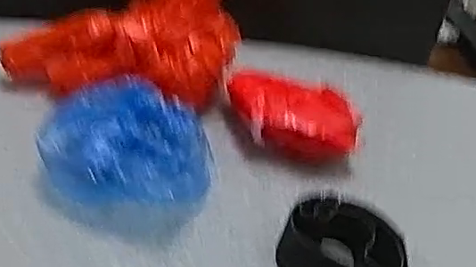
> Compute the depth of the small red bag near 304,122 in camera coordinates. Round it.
Somewhere near 29cm.
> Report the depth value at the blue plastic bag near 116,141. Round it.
27cm or so.
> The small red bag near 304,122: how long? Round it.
7cm.
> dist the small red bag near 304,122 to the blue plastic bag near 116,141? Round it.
Looks like 10cm.
